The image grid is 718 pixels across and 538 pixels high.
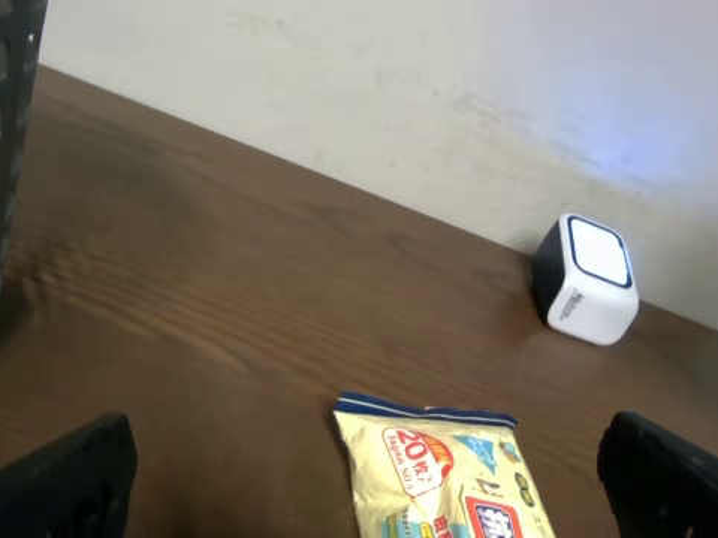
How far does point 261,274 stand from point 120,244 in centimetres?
10.8

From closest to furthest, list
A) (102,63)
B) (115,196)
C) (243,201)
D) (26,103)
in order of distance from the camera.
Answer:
(26,103) < (115,196) < (243,201) < (102,63)

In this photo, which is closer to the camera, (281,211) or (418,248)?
(281,211)

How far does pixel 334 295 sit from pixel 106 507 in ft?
1.07

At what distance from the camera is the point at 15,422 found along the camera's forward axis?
0.23 meters

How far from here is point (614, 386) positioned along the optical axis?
464mm

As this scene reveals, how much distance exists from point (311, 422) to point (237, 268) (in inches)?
5.96

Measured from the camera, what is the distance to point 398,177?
60.4 centimetres

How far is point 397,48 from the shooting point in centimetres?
52.8

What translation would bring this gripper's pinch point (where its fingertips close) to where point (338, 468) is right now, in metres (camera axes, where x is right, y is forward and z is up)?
(-0.011, 0.186, -0.082)

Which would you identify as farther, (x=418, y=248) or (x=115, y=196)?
(x=418, y=248)

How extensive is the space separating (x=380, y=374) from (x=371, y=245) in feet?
0.59

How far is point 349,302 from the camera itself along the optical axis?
1.358 ft

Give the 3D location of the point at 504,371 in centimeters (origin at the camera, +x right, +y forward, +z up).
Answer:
(12.6, 41.8, -8.8)

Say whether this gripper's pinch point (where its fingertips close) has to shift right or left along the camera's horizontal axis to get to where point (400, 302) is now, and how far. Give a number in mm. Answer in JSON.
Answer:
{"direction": "right", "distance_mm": 38}

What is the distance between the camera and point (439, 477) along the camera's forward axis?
254mm

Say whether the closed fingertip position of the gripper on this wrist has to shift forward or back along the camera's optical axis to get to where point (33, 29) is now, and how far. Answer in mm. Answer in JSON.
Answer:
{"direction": "forward", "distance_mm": 81}

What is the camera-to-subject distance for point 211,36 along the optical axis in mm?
539

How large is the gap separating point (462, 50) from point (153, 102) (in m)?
0.37

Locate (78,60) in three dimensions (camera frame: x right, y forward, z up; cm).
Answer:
(-32.8, 56.4, 24.4)

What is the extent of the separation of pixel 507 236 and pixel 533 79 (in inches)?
7.66

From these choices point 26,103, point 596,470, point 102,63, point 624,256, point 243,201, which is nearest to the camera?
point 26,103

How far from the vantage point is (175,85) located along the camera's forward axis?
0.57m

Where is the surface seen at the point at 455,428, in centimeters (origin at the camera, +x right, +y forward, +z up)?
(6.0, 30.0, -9.9)

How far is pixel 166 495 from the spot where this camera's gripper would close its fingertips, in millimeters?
184

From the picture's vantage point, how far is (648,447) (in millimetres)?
78

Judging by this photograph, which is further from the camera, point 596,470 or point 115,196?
point 115,196
